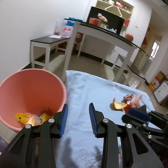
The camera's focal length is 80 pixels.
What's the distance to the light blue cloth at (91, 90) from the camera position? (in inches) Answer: 11.9 inches
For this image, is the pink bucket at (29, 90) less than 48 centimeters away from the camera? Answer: yes
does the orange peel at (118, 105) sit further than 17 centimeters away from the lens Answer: yes
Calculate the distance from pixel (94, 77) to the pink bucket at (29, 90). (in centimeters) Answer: 28.6 centimeters
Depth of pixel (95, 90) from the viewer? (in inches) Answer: 12.2 inches
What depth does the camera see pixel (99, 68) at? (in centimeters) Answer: 166.9 centimeters
